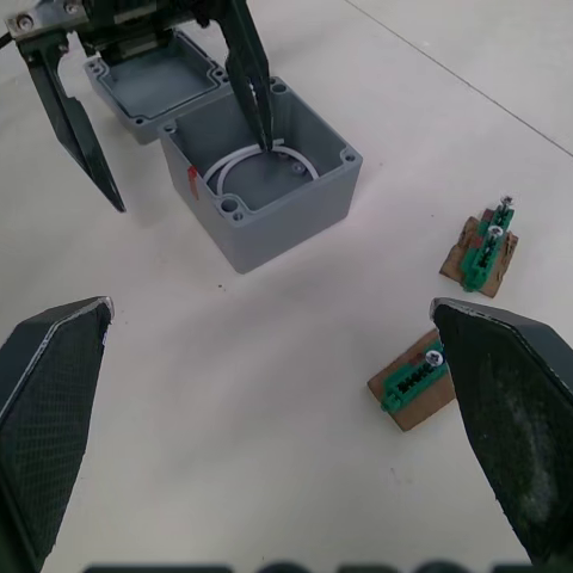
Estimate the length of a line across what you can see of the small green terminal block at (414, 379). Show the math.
True size ≈ 1.3 cm
Edge pixels: (404, 366), (423, 390)
Size in the image = √((423 − 404)² + (390 − 366)²) = 31 px
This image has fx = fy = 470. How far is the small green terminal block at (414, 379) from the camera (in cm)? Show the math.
Depth = focal length × true size / size in the image = 470 × 1.3 / 31 = 19.7 cm
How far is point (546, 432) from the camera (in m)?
0.066
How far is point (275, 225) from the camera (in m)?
0.219
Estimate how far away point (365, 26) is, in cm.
34.6
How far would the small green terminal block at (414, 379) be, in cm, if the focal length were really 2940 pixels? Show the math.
Depth = focal length × true size / size in the image = 2940 × 1.3 / 31 = 123.3 cm
